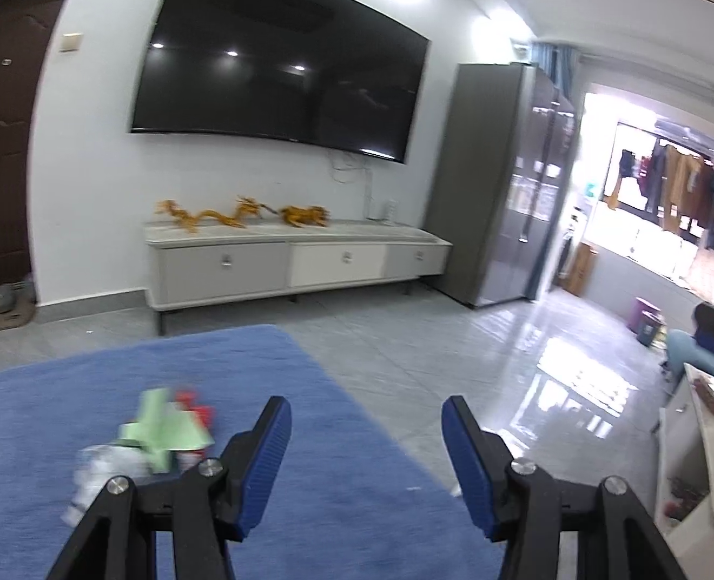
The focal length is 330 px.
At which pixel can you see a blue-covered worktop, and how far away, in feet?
[318, 546], 0.8ft
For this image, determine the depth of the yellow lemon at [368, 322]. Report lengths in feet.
I'd need a view that shows the yellow lemon, and this one doesn't.
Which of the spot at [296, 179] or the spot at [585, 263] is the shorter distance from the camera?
I'd say the spot at [296, 179].
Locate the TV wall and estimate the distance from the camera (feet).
[280, 70], 4.2ft
